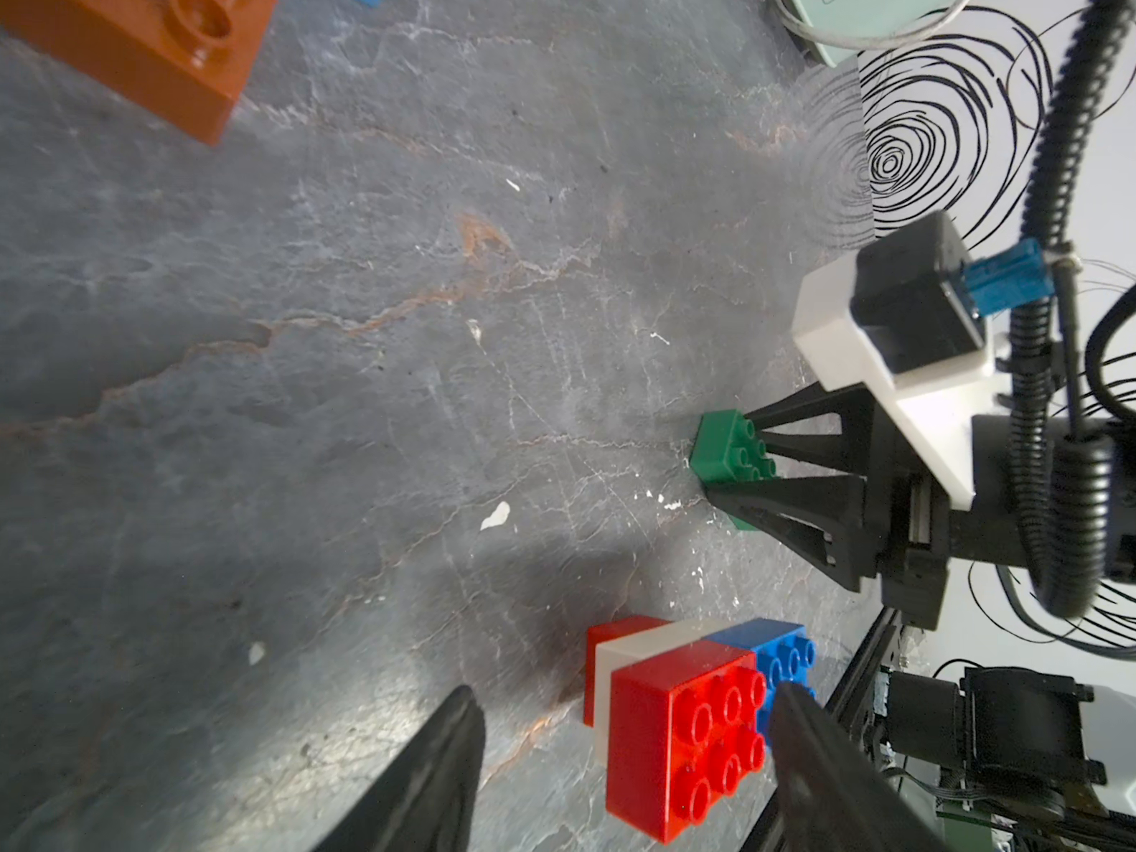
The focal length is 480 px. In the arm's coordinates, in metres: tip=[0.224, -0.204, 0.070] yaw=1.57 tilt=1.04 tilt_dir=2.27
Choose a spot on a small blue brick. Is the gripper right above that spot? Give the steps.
Small blue brick: at (784, 652)
Going straight down, the gripper lands at: (446, 640)
Offset right in the picture ≈ 0.090 m
Offset up in the picture ≈ -0.014 m
Picture right, in the arm's axes = (cos(yaw), sin(yaw)) = (cos(1.57), sin(1.57)) = (0.001, 1.000)
Picture up, in the arm's axes = (-sin(yaw), cos(yaw)) = (-1.000, 0.001)
Move = offset right · picture right + offset up · picture up = 0.090 · (0.001, 1.000) + (-0.014) · (-1.000, 0.001) = (0.014, 0.090) m
New position = tip + move = (0.224, -0.204) + (0.014, 0.090) = (0.238, -0.114) m
Distance to move = √(0.014² + 0.090²) = 0.091 m
Lined up (within 0.02 m)? 0.091 ≥ 0.02, so no
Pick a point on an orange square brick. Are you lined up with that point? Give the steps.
Orange square brick: at (167, 46)
Going straight down, the gripper lands at: (446, 640)
Offset right in the picture ≈ -0.069 m
Offset up in the picture ≈ 0.110 m
Picture right, in the arm's axes = (cos(yaw), sin(yaw)) = (cos(1.57), sin(1.57)) = (0.001, 1.000)
Picture up, in the arm's axes = (-sin(yaw), cos(yaw)) = (-1.000, 0.001)
Move = offset right · picture right + offset up · picture up = -0.069 · (0.001, 1.000) + 0.110 · (-1.000, 0.001) = (-0.110, -0.069) m
New position = tip + move = (0.224, -0.204) + (-0.110, -0.069) = (0.114, -0.273) m
Distance to move = √((-0.110)² + (-0.069)²) = 0.130 m
Lined up (within 0.02 m)? 0.130 ≥ 0.02, so no
